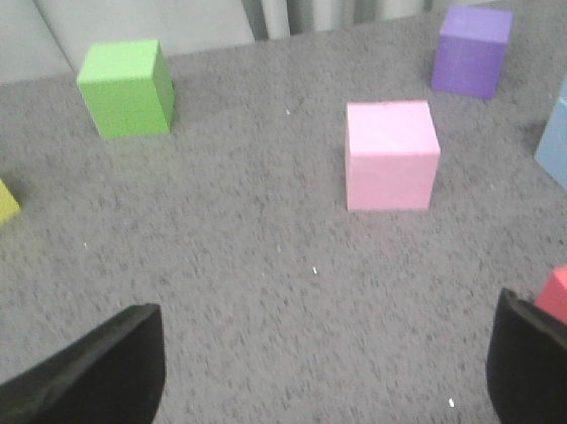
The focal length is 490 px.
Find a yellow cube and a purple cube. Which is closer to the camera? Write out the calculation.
Yellow cube: at (10, 208), depth ≈ 38.2 cm
Purple cube: at (475, 33), depth ≈ 44.2 cm
Depths: 38.2 < 44.2
Closer to the camera: yellow cube
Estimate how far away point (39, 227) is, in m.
0.378
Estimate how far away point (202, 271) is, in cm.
34.7
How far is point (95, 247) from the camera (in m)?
0.363
